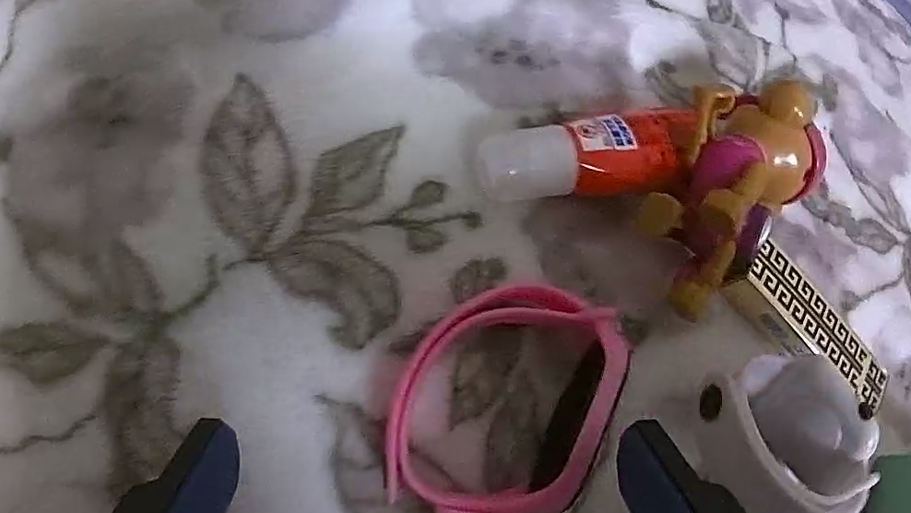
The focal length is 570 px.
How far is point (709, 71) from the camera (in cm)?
17.9
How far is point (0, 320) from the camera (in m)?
0.119
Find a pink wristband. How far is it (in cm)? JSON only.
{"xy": [521, 302], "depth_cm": 14.2}
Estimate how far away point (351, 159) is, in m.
0.149
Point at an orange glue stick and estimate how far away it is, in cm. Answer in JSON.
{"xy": [634, 151], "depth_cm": 14.4}
